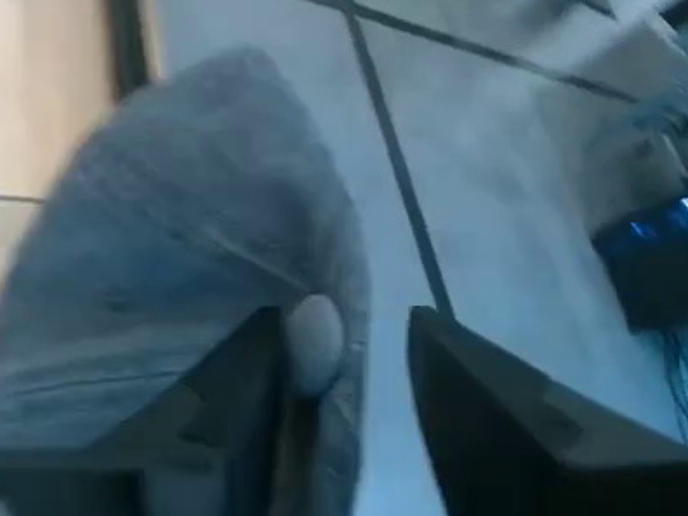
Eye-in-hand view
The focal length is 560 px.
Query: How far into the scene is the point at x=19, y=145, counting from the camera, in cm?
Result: Looks like 29.2 centimeters.
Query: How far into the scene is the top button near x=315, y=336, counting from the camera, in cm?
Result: Looks like 8.8 centimeters.
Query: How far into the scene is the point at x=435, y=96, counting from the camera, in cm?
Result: Looks like 235.5 centimeters.
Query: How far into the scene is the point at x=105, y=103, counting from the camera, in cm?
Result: Looks like 33.6 centimeters.
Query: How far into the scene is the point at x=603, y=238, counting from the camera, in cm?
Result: Looks like 259.4 centimeters.
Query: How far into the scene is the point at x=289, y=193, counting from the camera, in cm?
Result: Looks like 10.3 centimeters.
